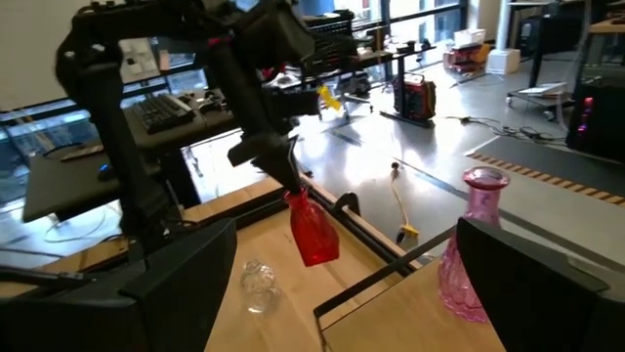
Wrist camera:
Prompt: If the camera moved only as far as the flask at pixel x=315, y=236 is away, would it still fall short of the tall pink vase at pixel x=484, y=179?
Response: no

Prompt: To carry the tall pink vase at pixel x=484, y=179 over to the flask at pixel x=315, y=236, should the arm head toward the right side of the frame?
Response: no

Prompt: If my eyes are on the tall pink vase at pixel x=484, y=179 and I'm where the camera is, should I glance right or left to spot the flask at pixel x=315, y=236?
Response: left

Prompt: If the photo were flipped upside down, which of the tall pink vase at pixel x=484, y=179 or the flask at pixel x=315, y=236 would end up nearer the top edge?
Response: the flask

